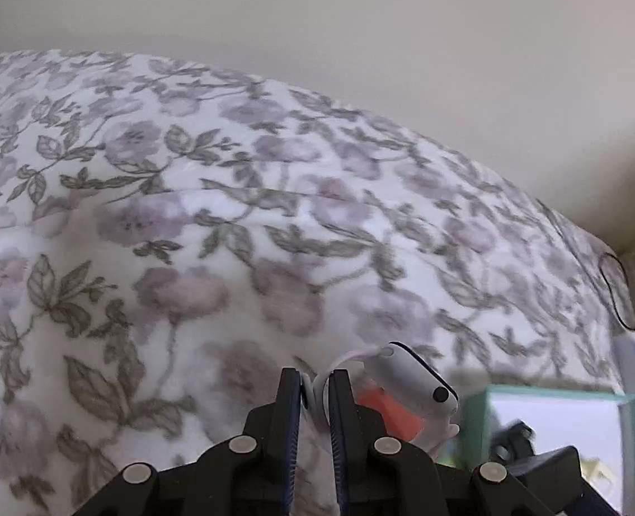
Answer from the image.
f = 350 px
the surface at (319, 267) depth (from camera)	261 millimeters.
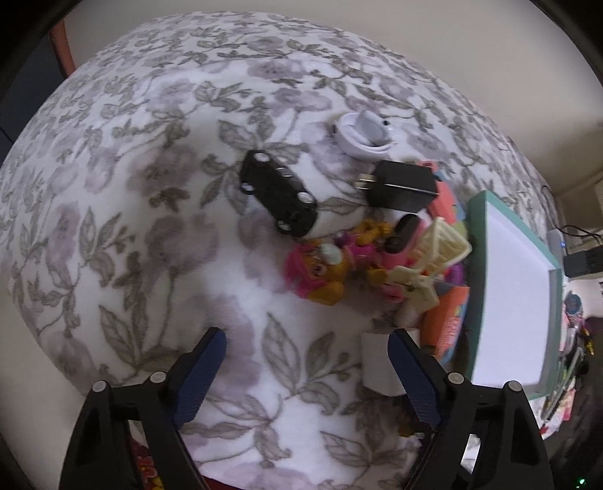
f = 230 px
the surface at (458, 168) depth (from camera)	228 millimeters.
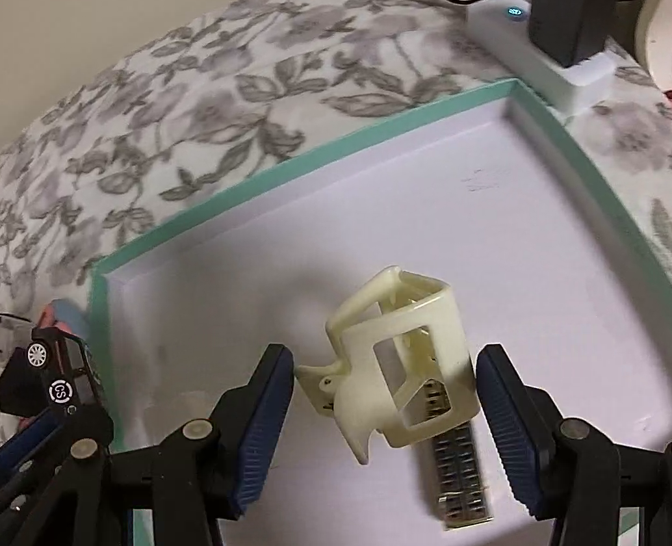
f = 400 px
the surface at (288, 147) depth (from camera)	252 millimeters.
